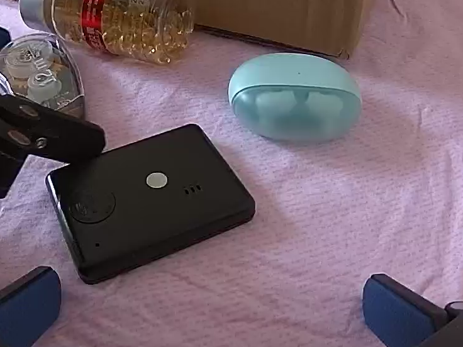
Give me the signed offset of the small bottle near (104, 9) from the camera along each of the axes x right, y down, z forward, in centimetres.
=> (-5.2, -7.5, 21.1)
